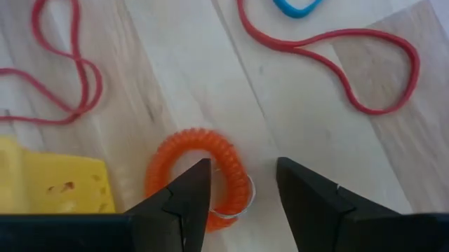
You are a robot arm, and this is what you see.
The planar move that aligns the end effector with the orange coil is 2.7 cm left and 1.1 cm up.
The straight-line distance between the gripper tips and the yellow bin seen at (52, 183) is 7.7 cm.
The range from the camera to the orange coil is 11.3 cm.
